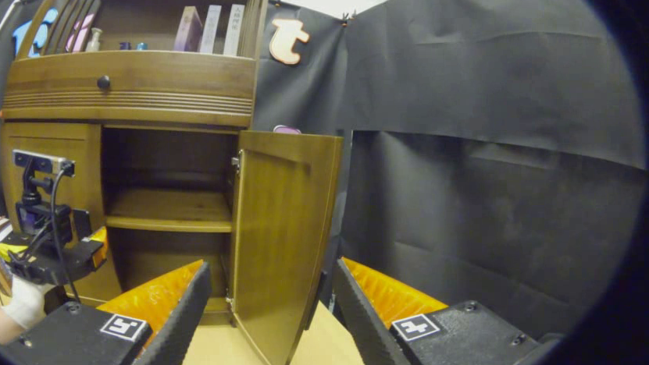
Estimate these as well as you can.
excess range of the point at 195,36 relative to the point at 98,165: 9.3 in
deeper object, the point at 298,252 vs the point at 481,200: the point at 481,200
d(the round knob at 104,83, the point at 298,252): 17.1 in
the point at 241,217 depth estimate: 16.8 in
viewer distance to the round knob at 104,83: 10.3 in
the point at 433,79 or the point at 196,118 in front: the point at 196,118
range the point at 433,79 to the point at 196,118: 29.8 in
